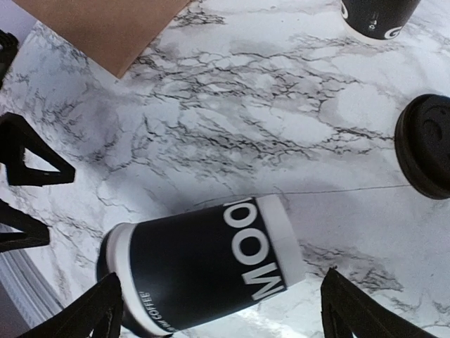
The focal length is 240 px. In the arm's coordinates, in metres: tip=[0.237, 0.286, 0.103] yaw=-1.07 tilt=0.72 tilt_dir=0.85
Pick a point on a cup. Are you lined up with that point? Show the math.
Cup: at (204, 270)
Where the gripper would land if lowered vertically: (236, 276)
Gap right in the image ≈ -0.016 m
Gap up in the image ≈ 0.003 m
Image right, in the arm's axes = (cos(yaw), sin(yaw)) = (cos(-1.07), sin(-1.07)) = (0.480, -0.877)
Image up, in the arm's axes = (-sin(yaw), cos(yaw)) = (0.877, 0.480)
Move = gap right × image right + gap up × image up = -0.016 × (0.480, -0.877) + 0.003 × (0.877, 0.480) = (-0.005, 0.015) m
Target = tip + move = (0.237, 0.286) + (-0.005, 0.015) = (0.232, 0.301) m
Length of the move = √((-0.005)² + 0.015²) = 0.016 m
Lined up (within 0.02 m)? 0.016 < 0.02, so yes
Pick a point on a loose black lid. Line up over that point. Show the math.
Loose black lid: at (425, 155)
Where the gripper would land if lowered vertically: (236, 276)
Gap right in the image ≈ 0.136 m
Gap up in the image ≈ 0.066 m
Image right, in the arm's axes = (cos(yaw), sin(yaw)) = (cos(-1.07), sin(-1.07)) = (0.480, -0.877)
Image up, in the arm's axes = (-sin(yaw), cos(yaw)) = (0.877, 0.480)
Move = gap right × image right + gap up × image up = 0.136 × (0.480, -0.877) + 0.066 × (0.877, 0.480) = (0.123, -0.088) m
Target = tip + move = (0.237, 0.286) + (0.123, -0.088) = (0.360, 0.198) m
Length of the move = √(0.123² + (-0.088)²) = 0.151 m
Lined up before moving (within 0.02 m)? 0.151 ≥ 0.02, so no
